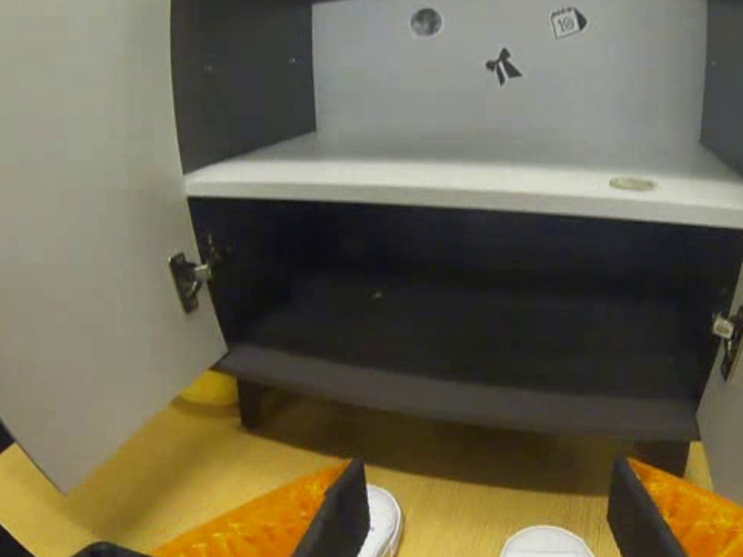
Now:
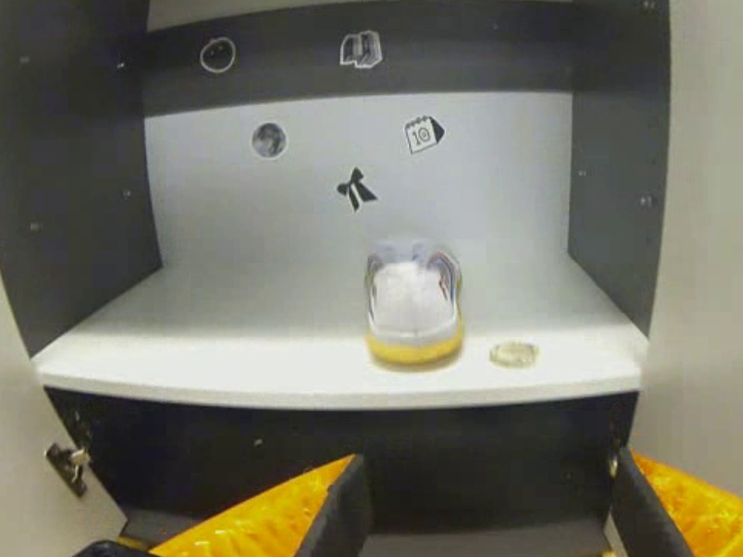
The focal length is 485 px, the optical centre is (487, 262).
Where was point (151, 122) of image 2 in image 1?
[318, 7]
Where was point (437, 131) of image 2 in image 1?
[580, 20]
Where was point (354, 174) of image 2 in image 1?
[502, 53]
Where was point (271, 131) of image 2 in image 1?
[428, 15]
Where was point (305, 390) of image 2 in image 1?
[434, 185]
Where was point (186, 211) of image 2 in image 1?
[345, 79]
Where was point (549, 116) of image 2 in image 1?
[685, 14]
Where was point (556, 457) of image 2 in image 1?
[663, 336]
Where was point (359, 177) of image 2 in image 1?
[506, 56]
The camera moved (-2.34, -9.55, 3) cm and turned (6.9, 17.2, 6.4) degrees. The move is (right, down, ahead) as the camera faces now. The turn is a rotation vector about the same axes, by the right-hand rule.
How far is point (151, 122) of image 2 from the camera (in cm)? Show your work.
Same point in image 1: (318, 7)
Lens distortion: too large to triangulate
Depth ≈ 45.0 cm
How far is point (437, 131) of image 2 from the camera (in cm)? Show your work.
Same point in image 1: (580, 20)
Lens distortion: too large to triangulate
Depth ≈ 51.0 cm
